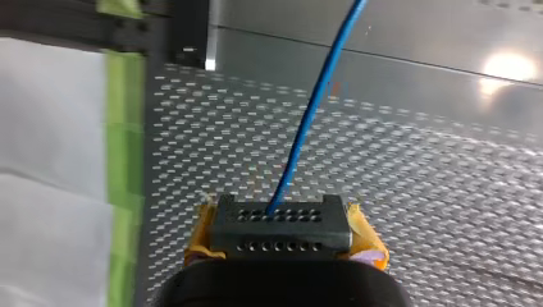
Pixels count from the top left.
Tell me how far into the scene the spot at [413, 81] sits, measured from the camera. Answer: 16.8 inches
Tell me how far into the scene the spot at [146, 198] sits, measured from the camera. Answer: 21.2 inches
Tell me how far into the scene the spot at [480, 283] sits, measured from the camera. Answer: 19.3 inches
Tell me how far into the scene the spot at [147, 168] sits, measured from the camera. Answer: 20.6 inches
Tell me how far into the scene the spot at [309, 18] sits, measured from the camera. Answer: 16.7 inches
